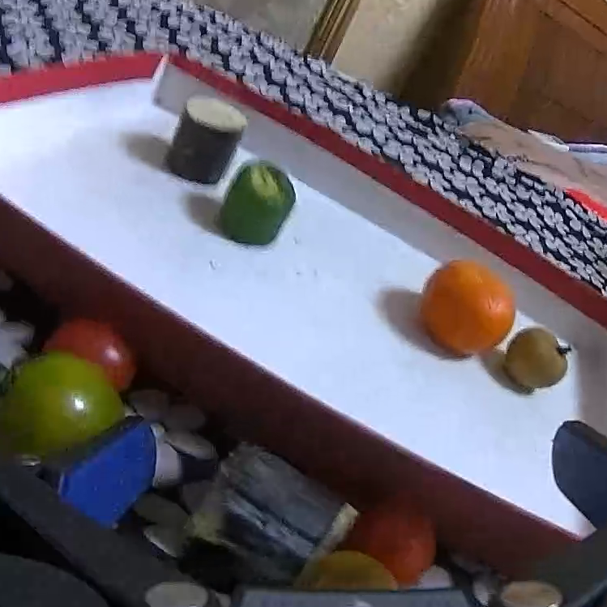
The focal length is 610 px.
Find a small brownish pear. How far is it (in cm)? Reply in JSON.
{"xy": [535, 358], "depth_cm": 26.2}
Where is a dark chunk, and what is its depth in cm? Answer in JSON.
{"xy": [268, 515], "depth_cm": 13.1}
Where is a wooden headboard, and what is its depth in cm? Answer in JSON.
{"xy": [574, 40], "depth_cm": 133.1}
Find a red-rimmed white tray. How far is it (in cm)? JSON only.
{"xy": [282, 412], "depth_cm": 16.5}
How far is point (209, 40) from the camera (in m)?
0.517
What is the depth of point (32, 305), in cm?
18.3
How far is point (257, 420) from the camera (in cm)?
17.0
